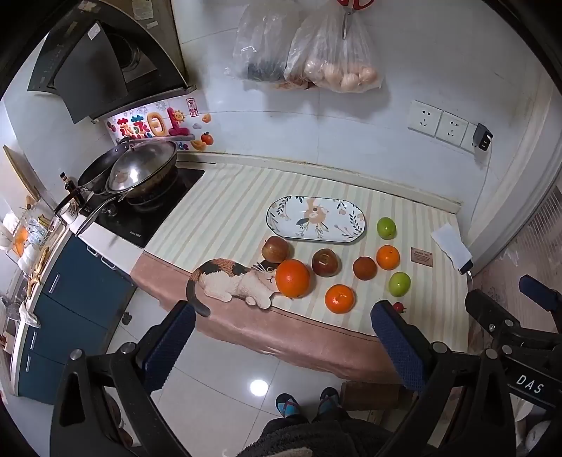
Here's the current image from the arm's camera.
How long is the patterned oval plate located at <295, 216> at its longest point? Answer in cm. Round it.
I make the patterned oval plate located at <295, 216> about 28 centimetres.

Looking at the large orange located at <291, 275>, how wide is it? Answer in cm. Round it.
Close to 8 centimetres.

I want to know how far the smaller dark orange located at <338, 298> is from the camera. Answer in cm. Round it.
The camera is 43 centimetres from the smaller dark orange located at <338, 298>.

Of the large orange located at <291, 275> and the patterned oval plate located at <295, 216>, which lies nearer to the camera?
The large orange is closer to the camera.

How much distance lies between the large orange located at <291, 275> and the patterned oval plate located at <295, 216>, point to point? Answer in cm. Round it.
Best guess: 22 centimetres.

